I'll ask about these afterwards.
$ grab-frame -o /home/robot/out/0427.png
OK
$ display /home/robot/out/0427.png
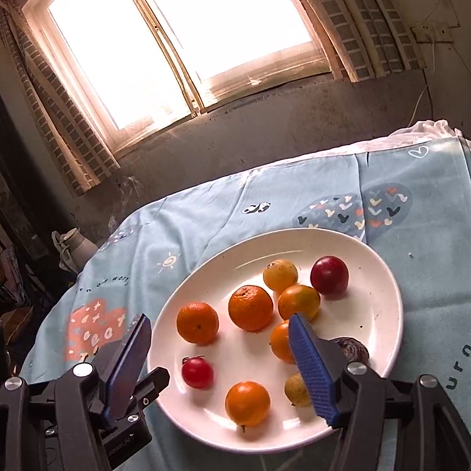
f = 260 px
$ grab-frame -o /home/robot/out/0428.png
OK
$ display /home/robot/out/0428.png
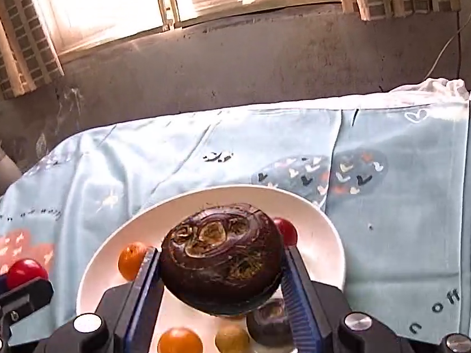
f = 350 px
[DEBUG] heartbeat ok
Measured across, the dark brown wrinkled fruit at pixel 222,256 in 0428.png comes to 4.2 cm.
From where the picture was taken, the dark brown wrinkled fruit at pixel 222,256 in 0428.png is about 10.8 cm away.
